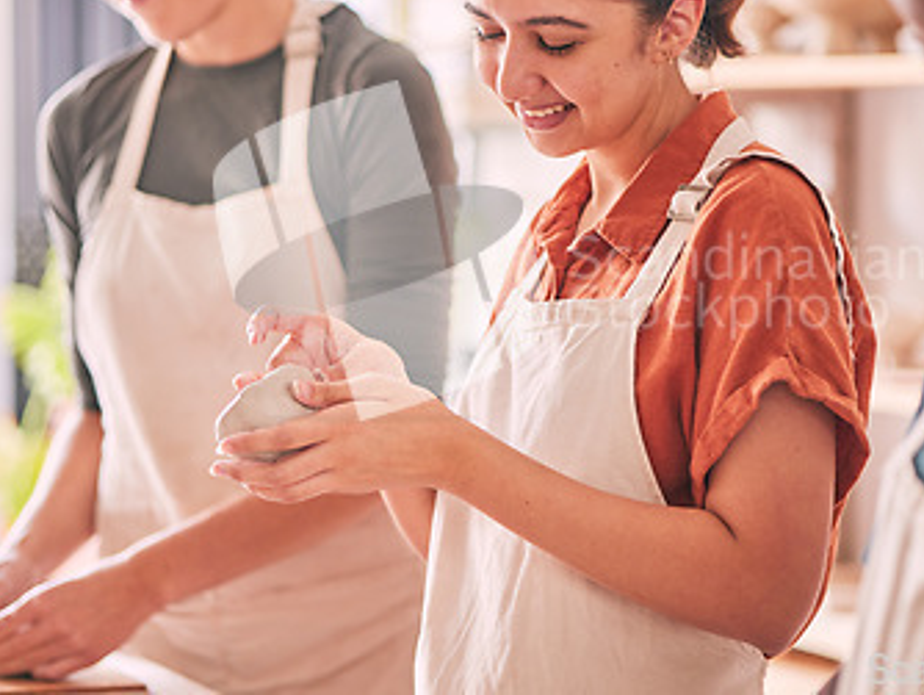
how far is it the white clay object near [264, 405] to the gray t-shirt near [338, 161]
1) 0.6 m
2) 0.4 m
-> 2)
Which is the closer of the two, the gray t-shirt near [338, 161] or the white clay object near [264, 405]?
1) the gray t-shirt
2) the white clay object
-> 2)
